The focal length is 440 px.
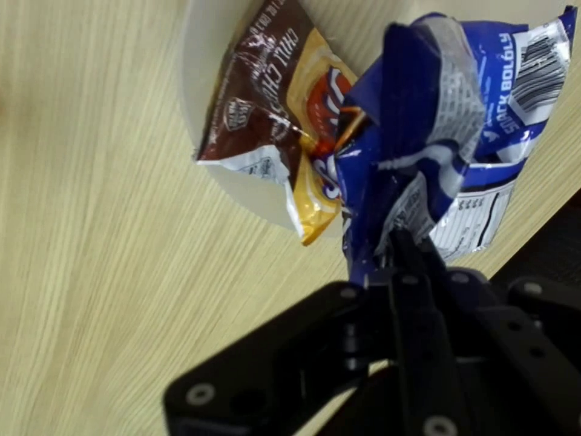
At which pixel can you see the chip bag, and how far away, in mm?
[278,96], 242 mm

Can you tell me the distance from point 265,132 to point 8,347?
355 millimetres

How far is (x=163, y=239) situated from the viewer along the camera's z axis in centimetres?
37.8

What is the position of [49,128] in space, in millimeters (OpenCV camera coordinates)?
(-156, -58, 302)

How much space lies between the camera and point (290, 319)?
110mm

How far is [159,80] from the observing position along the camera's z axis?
29.0cm

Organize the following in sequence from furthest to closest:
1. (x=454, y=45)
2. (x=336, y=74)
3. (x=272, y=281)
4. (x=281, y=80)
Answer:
(x=272, y=281) → (x=336, y=74) → (x=281, y=80) → (x=454, y=45)

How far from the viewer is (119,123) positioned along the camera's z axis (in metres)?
0.306

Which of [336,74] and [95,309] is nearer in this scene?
[336,74]

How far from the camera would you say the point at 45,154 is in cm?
31.3

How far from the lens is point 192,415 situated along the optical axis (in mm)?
82

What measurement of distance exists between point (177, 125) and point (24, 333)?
0.263 metres

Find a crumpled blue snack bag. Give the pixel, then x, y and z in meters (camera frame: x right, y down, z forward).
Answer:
[434, 121], at (0.045, -0.030, 0.133)

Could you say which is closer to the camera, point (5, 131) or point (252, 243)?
point (5, 131)

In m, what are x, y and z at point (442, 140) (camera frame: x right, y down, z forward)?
(0.048, -0.024, 0.135)

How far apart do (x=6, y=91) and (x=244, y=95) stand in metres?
0.159

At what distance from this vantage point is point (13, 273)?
379 mm

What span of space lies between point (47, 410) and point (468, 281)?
546mm

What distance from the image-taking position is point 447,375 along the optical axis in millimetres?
79
